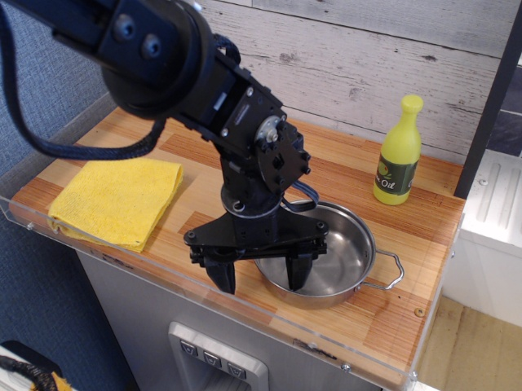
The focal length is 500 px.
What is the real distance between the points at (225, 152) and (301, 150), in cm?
4.6
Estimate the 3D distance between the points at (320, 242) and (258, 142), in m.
0.133
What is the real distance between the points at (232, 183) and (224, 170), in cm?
1.0
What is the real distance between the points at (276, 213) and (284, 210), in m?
0.006
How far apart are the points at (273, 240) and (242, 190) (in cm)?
5.8
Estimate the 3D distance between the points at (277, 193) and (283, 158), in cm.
2.4
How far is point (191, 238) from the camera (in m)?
0.349
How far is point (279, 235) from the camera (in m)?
0.347
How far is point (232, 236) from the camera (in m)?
0.348
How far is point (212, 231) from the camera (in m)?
0.351
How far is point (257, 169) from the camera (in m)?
0.281
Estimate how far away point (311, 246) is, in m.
0.361
